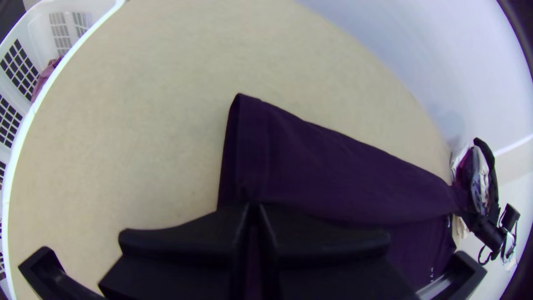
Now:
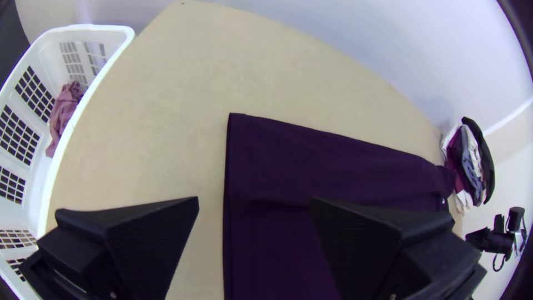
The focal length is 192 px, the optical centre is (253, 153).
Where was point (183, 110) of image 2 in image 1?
[168, 95]
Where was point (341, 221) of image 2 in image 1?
on the gripper
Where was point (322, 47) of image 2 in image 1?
[343, 39]
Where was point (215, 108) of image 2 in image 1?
[211, 96]
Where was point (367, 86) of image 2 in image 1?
[388, 90]
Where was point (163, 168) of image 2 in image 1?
[134, 177]
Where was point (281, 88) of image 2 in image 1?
[299, 78]
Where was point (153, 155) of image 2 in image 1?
[122, 157]
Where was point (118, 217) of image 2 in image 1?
on the gripper
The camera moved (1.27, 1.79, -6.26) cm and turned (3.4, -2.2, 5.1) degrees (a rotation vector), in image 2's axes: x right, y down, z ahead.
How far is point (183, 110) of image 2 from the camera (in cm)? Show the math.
In image 1: (168, 95)
Lens distortion: too large to triangulate
Depth: about 22.1 cm
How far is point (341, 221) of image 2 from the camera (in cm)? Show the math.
In image 1: it moves with the camera, so can't triangulate
Depth: about 7.4 cm
